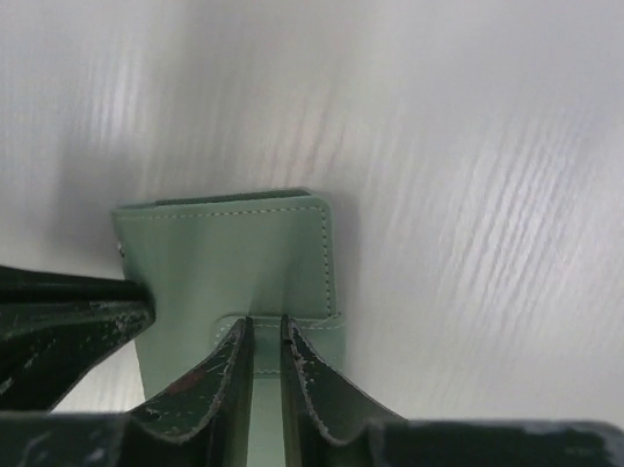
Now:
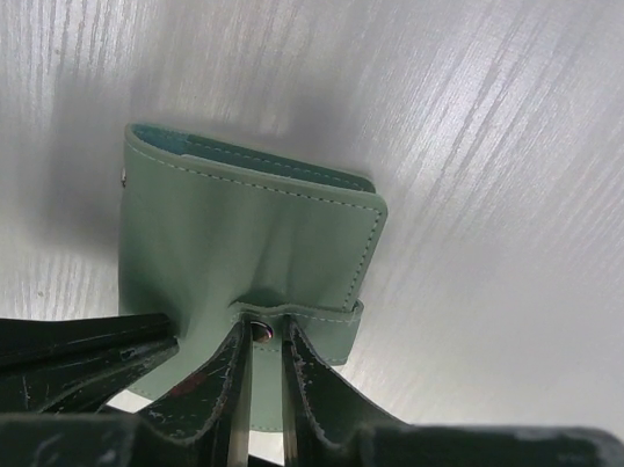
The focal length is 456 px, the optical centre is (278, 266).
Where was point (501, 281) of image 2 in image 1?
[470, 276]
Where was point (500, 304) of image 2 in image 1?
[476, 301]
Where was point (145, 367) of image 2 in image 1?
moved
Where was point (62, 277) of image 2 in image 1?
hidden
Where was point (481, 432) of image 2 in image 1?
on the gripper
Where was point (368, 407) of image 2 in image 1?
on the gripper
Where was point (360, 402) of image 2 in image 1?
on the gripper
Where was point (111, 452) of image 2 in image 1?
on the gripper
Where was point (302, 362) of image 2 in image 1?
on the gripper
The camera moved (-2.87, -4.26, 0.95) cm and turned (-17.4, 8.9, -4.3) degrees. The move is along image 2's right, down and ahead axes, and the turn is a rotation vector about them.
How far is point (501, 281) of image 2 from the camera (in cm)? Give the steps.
In image 1: (470, 276)
Lens distortion: small
With the camera's turn undone = (470, 276) rotated by (17.4, -8.9, 4.3) degrees = (400, 149)
Parallax in y = 149 - 281 = -132 px
Pixels from centre = 149 - 266 = -117 px
Depth = (focal length · move down - pixels from centre · move ahead) / parallax = (456 · (-4.26) - (-117) · 0.95) / (-132) = (-1942.56 - (-111.15)) / (-132) = -1831.41 / (-132) = 13.9 cm
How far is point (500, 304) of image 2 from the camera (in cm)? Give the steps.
In image 1: (476, 301)
Lens distortion: small
With the camera's turn undone = (476, 301) rotated by (17.4, -8.9, 4.3) degrees = (401, 174)
Parallax in y = 174 - 304 = -130 px
Pixels from centre = 174 - 266 = -92 px
Depth = (focal length · move down - pixels from centre · move ahead) / parallax = (456 · (-4.26) - (-92) · 0.95) / (-130) = (-1942.56 - (-87.4)) / (-130) = -1855.16 / (-130) = 14.3 cm
